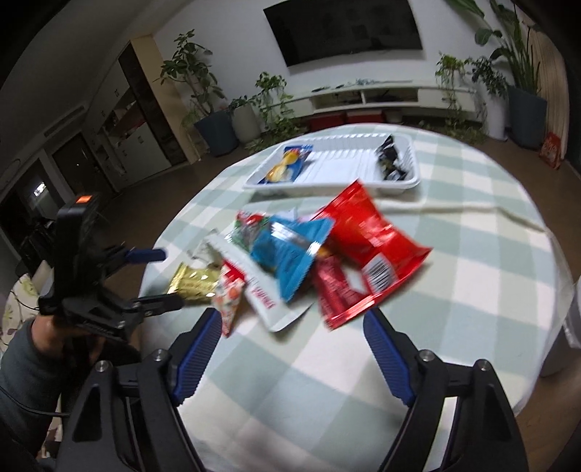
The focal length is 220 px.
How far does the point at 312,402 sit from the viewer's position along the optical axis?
0.450 feet

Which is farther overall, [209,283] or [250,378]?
[209,283]

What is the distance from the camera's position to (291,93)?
6.195ft

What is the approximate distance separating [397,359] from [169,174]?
3.657m

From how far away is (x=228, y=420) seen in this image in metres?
0.139

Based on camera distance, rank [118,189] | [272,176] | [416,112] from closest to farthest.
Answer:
[272,176] < [416,112] < [118,189]

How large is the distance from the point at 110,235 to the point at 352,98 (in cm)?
323.8

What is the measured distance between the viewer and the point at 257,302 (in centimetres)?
18.2

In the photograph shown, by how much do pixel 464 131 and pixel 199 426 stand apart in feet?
7.019

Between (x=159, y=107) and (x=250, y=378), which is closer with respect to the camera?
(x=250, y=378)

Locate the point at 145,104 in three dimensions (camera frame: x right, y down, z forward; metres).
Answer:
(-2.121, -2.148, 2.172)

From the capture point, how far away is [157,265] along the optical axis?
1.114 ft

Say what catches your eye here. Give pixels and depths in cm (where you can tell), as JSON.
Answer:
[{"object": "TV", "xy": [345, 29]}, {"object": "white cord", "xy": [472, 208]}, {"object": "red bag", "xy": [366, 246], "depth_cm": 18.2}, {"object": "low white shelf", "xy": [381, 96], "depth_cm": 152.4}]

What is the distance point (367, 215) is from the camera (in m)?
0.196

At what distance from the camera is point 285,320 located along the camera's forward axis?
181 millimetres

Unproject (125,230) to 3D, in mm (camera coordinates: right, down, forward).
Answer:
(-1923, -258, 2058)

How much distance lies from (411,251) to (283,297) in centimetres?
11.7

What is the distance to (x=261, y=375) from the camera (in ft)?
0.542
